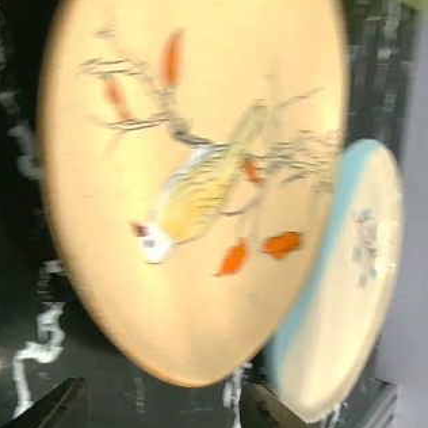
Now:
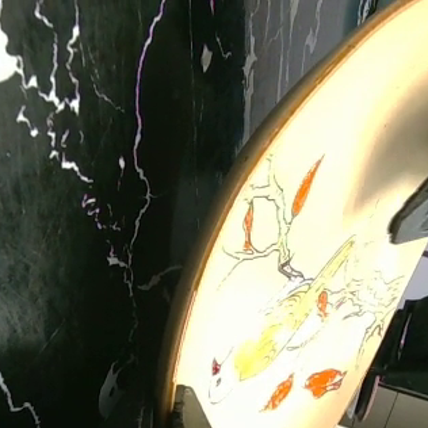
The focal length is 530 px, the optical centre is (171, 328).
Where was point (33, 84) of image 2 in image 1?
out of view
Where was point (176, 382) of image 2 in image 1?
moved
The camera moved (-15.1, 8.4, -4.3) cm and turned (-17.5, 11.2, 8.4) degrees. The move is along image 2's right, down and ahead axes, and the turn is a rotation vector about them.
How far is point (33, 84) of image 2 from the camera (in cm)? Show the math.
Match in image 1: out of view, so can't triangulate
Depth by eye ~ 8.3 cm
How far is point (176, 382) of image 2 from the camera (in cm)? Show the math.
Match in image 1: it moved, so can't triangulate
Depth by eye ~ 12.4 cm
